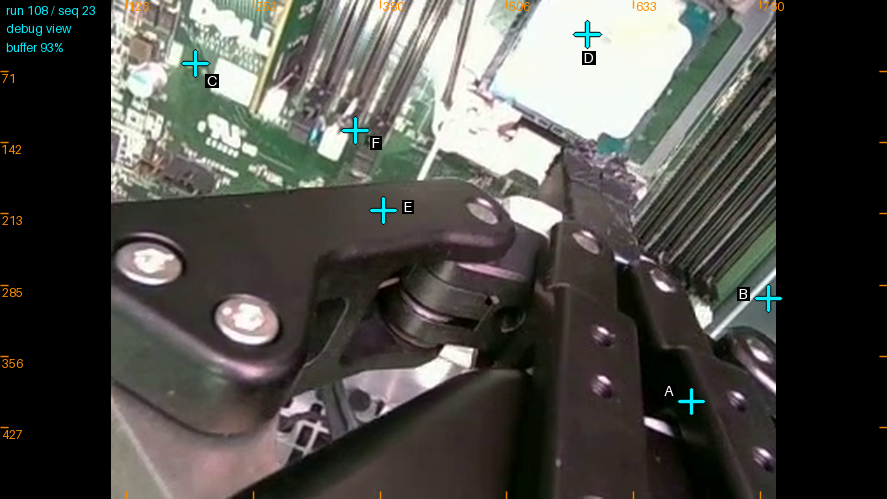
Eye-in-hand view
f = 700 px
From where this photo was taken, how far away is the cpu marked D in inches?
7.6 inches.

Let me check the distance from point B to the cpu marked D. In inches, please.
4.3 inches.

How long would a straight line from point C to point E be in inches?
6.1 inches.

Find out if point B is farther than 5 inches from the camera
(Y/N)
Y.

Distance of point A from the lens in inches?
3.6 inches.

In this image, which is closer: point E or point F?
Point E.

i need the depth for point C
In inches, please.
9.1 inches.

